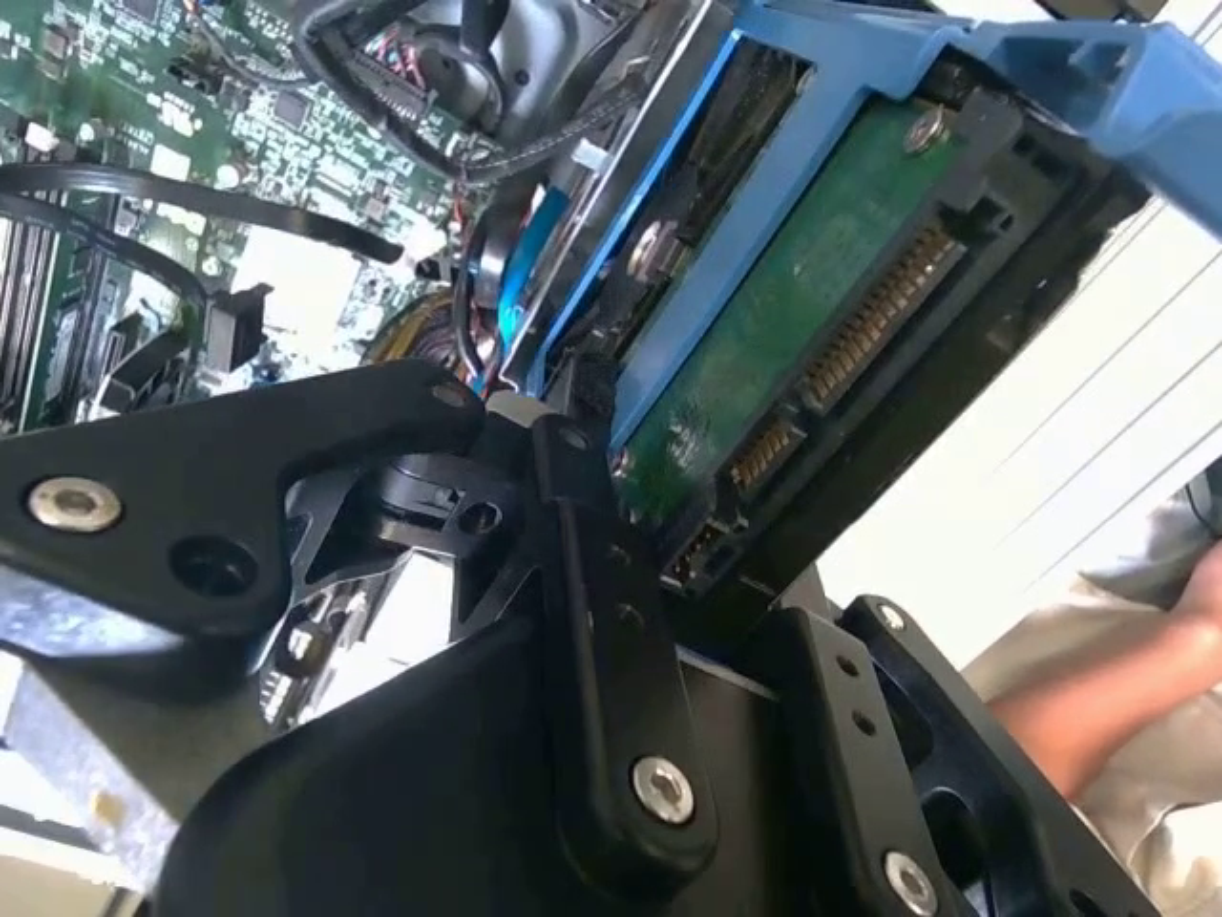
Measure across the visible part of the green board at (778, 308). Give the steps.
True size ~ 6.6 cm
Opposite edges: (630, 505), (902, 145)
Size in pixels = sqrt((902 - 630)**2 + (505 - 145)**2) = 451 px
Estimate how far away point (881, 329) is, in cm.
9.1
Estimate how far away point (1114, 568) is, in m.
0.622
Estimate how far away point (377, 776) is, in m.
0.060
